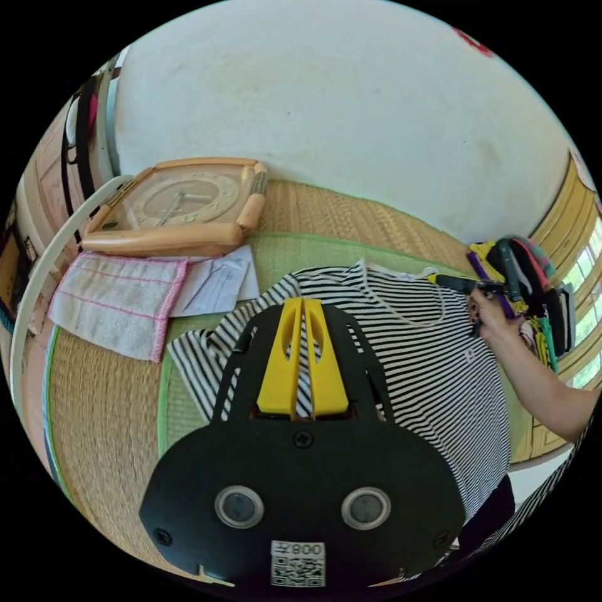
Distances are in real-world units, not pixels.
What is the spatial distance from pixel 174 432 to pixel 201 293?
238 mm

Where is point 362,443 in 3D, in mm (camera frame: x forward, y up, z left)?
(45, -45, -19)

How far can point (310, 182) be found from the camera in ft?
2.023

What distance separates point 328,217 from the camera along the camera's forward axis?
52.3cm

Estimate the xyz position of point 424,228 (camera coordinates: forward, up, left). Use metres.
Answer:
(0.743, 0.406, -0.630)

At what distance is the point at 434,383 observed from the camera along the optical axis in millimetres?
315

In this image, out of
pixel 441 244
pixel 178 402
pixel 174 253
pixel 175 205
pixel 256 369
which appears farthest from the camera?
pixel 441 244

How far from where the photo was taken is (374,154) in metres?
0.507

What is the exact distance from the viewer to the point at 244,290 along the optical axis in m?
0.314

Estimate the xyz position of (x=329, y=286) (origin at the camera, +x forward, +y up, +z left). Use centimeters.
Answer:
(36.1, 4.0, -5.1)

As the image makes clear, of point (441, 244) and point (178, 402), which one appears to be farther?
point (441, 244)

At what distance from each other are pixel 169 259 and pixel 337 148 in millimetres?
663

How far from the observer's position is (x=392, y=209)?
719 millimetres

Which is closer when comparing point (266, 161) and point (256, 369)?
point (256, 369)

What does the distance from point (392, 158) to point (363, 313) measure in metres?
0.682

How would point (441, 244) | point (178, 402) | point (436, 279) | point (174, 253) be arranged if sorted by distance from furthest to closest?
point (441, 244) → point (436, 279) → point (174, 253) → point (178, 402)

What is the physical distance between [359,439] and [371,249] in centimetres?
52.4

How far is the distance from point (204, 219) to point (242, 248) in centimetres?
12.1

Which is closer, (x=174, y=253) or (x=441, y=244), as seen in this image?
(x=174, y=253)

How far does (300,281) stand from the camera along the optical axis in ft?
1.135

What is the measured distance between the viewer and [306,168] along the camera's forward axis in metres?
0.560

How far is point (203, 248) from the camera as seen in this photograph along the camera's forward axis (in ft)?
1.002

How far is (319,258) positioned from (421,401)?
398mm
